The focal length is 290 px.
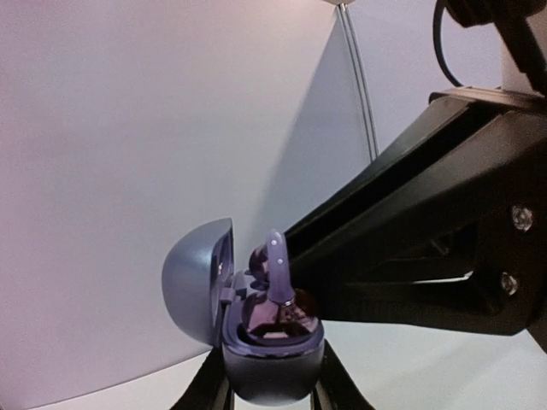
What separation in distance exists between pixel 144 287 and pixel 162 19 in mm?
574

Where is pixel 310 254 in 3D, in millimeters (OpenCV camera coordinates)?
(10, 14, 73)

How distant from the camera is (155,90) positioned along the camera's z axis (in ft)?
1.751

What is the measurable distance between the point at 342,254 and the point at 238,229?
1.960ft

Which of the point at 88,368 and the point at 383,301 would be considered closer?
the point at 383,301

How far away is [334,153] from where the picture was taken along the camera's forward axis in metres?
0.843

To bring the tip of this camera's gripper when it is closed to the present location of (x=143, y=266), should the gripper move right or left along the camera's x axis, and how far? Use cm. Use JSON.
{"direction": "left", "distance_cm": 25.3}

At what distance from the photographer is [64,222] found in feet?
1.441

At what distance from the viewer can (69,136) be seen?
44.0cm

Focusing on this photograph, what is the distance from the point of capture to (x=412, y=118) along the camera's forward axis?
808 mm

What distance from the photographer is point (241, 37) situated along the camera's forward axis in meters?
0.646

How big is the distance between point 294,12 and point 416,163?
87.3cm

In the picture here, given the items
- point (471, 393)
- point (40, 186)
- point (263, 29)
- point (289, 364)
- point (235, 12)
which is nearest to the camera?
point (289, 364)

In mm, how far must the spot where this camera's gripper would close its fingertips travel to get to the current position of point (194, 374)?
541

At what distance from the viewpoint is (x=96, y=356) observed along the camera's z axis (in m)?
0.459

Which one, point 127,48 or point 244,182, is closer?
point 127,48

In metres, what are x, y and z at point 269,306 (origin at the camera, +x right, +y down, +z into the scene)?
(0.000, 0.024, 0.064)

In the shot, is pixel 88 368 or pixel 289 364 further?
pixel 88 368

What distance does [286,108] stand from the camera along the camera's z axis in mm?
733

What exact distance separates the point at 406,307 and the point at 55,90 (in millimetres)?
609

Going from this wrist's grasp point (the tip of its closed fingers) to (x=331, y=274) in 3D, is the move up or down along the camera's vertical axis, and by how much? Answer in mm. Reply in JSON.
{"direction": "up", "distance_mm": 34}

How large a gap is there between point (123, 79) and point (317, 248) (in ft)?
1.896

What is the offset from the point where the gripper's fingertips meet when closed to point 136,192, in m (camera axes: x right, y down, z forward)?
(-0.260, -0.068, 0.428)

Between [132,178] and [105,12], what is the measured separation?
1.201 ft

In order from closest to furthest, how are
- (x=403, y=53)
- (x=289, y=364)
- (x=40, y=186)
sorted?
1. (x=289, y=364)
2. (x=40, y=186)
3. (x=403, y=53)

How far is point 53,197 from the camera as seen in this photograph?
1.398ft

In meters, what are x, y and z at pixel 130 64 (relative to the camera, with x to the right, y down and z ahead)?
(-0.285, -0.276, 0.498)
